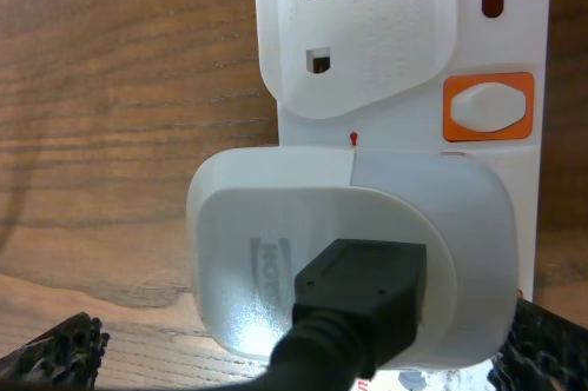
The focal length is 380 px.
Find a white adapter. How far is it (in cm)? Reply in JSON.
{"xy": [402, 65], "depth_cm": 9.0}
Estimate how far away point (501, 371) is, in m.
0.084
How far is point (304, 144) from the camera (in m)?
0.103
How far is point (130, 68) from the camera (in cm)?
14.8
